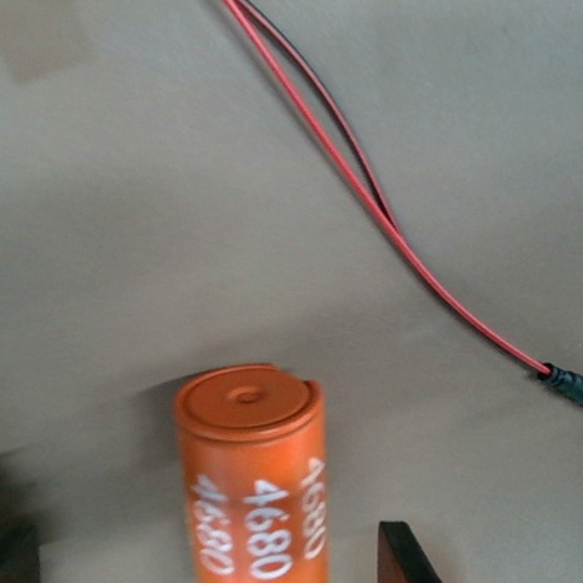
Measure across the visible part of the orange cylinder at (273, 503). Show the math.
Physical size ≈ 4.3 cm
Endpoints: (187, 515), (327, 497)
Size in pixels = √((327 - 187)² + (515 - 497)²) = 141 px
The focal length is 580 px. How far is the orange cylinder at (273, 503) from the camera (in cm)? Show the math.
Distance = focal length × physical size / size in pixels = 580 × 4.3 / 141 = 17.7 cm
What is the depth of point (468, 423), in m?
0.22
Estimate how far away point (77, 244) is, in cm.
17.3
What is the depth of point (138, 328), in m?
0.18
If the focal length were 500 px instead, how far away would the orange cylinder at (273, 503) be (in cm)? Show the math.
Distance = focal length × physical size / size in pixels = 500 × 4.3 / 141 = 15.2 cm
